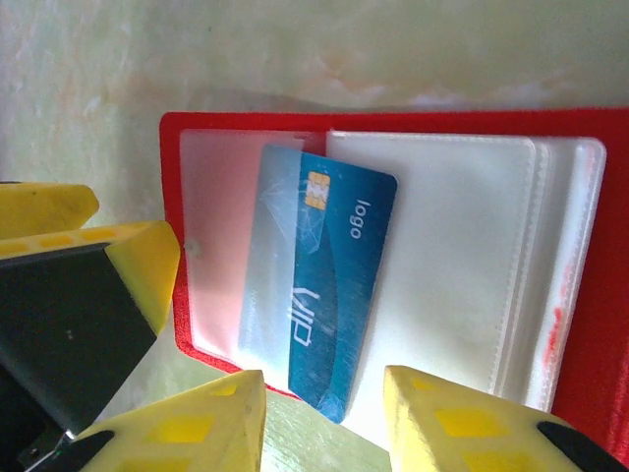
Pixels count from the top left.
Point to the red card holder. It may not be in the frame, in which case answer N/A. [580, 324]
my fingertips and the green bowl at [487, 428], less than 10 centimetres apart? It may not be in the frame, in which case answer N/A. N/A
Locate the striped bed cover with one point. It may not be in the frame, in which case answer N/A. N/A
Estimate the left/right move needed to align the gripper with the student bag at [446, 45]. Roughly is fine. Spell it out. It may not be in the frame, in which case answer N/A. N/A
